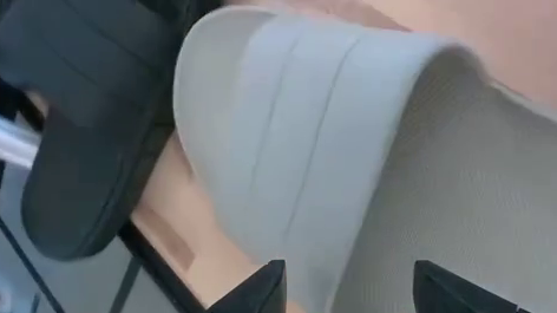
Does the direction the gripper faces take it within 41 millimeters of the light grey slide at (x=487, y=190)? Answer: No
How should the TCP move, along its own three axes, to reach the black slide at (x=82, y=51) (mm)? Answer: Looks like 144 millimeters left, 64 millimeters up and 132 millimeters forward.
How far is the light grey slide at (x=487, y=190) beyond where the jaws currently end, along the gripper axis (mm)? Answer: The light grey slide at (x=487, y=190): 44 millimeters.
